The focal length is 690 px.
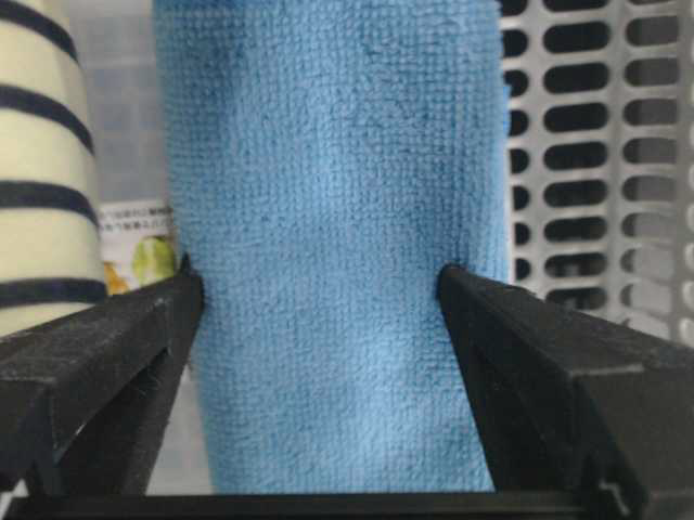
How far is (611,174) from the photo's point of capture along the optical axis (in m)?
0.218

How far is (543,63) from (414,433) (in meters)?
0.119

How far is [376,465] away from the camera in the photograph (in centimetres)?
15.2

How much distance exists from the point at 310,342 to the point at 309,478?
0.031 meters

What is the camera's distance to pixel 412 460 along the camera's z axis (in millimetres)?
165

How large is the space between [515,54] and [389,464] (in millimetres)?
126

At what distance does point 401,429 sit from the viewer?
152mm

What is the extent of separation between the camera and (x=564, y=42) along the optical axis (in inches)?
8.13

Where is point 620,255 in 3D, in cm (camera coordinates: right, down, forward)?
(9.4, 0.0, 22.5)

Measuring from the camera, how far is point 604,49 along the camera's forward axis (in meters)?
0.207

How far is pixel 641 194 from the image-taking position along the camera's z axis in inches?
8.74

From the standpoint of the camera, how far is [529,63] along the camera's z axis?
20.7 cm

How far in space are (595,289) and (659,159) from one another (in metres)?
0.046

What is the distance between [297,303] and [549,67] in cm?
11.0

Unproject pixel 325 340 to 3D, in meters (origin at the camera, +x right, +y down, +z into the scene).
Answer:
(-0.002, 0.020, 0.163)

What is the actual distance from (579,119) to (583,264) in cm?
4.7

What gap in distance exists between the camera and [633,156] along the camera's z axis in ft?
0.719

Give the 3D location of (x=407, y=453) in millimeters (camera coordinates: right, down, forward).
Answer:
(17, 47, 162)
